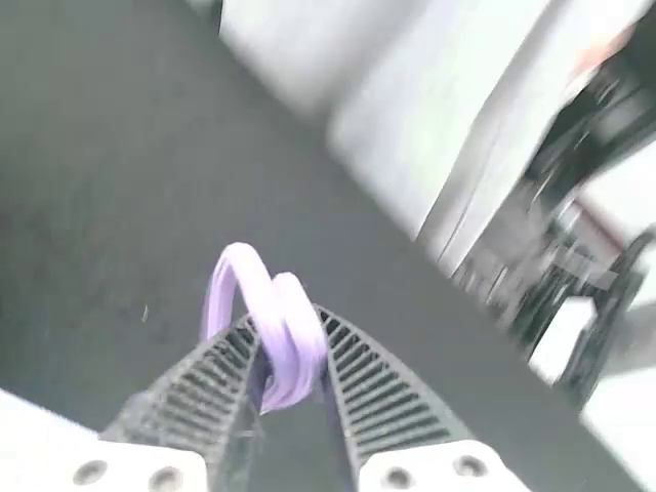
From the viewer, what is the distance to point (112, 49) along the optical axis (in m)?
0.41

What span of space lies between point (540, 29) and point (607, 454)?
0.38 m

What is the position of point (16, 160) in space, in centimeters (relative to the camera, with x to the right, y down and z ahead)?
(-22.5, -6.0, 34.2)

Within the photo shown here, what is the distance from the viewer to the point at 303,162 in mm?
428

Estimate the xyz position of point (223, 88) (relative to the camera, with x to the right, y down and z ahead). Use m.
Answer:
(-0.092, -0.142, 0.433)

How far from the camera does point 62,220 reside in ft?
1.10

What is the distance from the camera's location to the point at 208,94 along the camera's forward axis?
42.4 cm

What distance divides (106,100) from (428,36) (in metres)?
0.29

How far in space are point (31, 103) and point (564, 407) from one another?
0.51 m

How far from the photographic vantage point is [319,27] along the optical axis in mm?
470

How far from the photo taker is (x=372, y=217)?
1.399 feet

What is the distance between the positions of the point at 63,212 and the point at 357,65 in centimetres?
31.4

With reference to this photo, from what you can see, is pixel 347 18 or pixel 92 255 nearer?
pixel 92 255

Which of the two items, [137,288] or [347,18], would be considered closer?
[137,288]

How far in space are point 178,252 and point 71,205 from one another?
83mm

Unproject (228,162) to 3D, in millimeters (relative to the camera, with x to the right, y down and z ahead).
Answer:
(-82, -68, 401)

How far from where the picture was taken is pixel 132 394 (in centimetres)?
30.3

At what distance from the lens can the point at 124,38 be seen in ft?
1.38

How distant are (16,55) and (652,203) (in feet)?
5.22

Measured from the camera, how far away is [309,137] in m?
0.44
